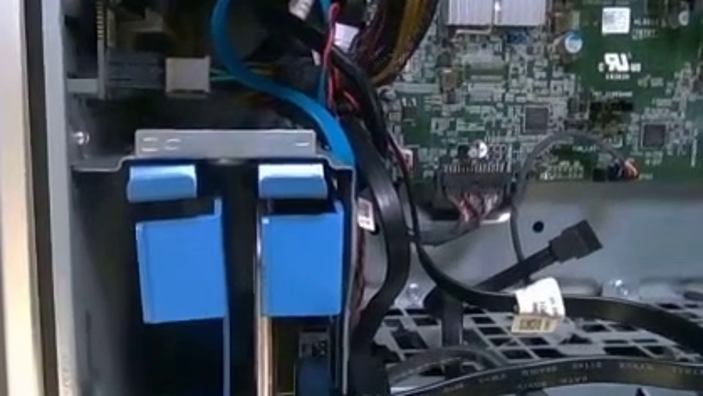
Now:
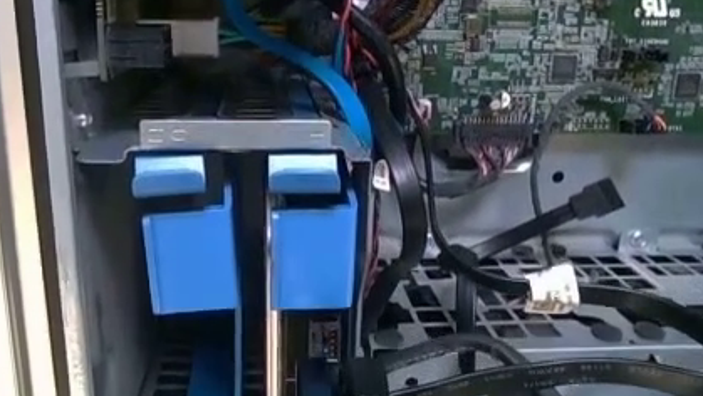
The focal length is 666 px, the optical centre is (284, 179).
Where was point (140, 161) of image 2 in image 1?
[134, 169]
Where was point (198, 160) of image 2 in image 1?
[190, 168]
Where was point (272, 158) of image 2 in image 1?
[261, 167]
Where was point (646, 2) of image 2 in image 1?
[609, 57]
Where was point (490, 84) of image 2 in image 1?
[468, 135]
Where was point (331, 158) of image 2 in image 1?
[317, 167]
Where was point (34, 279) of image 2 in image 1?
[20, 335]
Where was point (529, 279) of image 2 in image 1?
[515, 293]
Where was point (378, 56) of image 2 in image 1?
[359, 97]
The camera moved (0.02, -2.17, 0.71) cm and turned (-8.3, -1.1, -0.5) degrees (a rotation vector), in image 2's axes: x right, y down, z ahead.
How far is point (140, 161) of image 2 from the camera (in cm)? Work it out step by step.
Same point in image 1: (134, 169)
Lens distortion: small
With the camera's turn undone = (134, 169) rotated by (8.3, 1.1, 0.5) degrees = (146, 71)
Disparity in y = 71 − 161 = -90 px
Pixels from centre = 71 − 179 = -108 px
Depth = (focal length × move down − pixels from centre × move ahead) ÷ disparity = (666 × (-2.17) − (-108) × 0.71) ÷ (-90) = (-1445.22 − (-76.68)) ÷ (-90) = -1368.54 ÷ (-90) = 15.2 cm
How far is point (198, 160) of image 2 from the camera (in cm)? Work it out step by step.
Same point in image 1: (190, 168)
Lens distortion: small
With the camera's turn undone = (190, 168) rotated by (8.3, 1.1, 0.5) degrees = (202, 70)
Disparity in y = 70 − 160 = -90 px
Pixels from centre = 70 − 179 = -109 px
Depth = (focal length × move down − pixels from centre × move ahead) ÷ disparity = (666 × (-2.17) − (-109) × 0.71) ÷ (-90) = (-1445.22 − (-77.39)) ÷ (-90) = -1367.83 ÷ (-90) = 15.2 cm
